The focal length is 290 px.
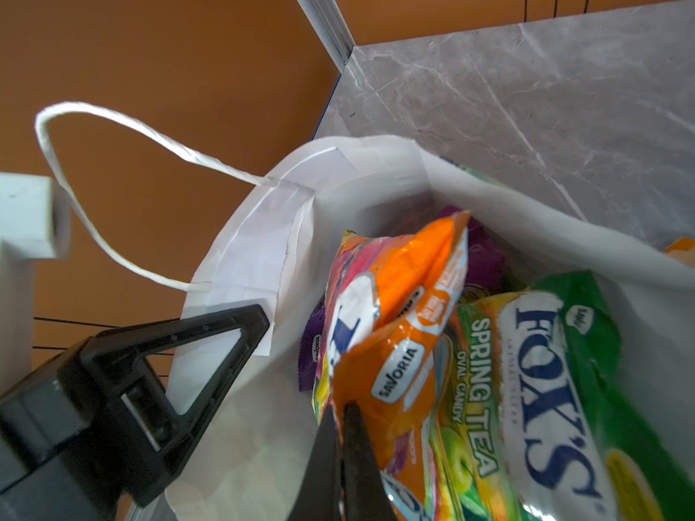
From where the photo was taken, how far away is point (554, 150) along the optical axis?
0.36 metres

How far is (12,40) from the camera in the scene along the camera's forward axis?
0.29m

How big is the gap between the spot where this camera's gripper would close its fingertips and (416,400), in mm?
25

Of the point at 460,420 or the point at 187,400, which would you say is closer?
the point at 460,420

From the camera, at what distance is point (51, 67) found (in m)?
0.31

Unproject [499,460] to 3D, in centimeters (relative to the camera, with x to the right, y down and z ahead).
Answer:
(5.7, 7.0, 11.2)

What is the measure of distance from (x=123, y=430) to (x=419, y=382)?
120mm

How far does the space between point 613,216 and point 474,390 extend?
308 mm

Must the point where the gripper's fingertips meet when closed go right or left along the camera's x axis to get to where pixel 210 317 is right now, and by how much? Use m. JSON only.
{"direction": "left", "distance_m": 0.070}

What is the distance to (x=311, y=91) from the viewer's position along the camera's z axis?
604mm

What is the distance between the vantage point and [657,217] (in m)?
0.30

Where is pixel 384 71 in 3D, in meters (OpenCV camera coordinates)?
(0.068, -0.329, 0.541)

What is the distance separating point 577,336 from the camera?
0.12 meters

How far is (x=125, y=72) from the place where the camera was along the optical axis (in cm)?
36.2

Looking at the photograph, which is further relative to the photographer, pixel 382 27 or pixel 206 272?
pixel 382 27

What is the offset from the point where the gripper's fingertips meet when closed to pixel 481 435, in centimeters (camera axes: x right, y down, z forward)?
(5.5, 1.6, 2.3)

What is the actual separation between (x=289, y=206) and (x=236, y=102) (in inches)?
16.42

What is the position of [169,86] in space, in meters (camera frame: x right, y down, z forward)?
(-0.253, -0.230, 0.404)

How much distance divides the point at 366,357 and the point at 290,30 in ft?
2.04

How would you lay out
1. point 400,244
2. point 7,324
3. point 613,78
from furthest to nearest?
1. point 613,78
2. point 7,324
3. point 400,244

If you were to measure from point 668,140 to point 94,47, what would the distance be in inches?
25.46

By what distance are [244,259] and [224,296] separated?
0.071 feet

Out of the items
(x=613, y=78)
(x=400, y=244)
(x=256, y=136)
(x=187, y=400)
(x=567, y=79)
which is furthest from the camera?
(x=256, y=136)

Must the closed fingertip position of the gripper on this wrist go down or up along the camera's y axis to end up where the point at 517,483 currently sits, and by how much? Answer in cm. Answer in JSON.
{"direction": "down", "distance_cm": 2.4}

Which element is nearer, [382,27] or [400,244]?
[400,244]

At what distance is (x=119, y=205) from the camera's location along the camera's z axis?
0.39 metres

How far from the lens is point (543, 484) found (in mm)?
99
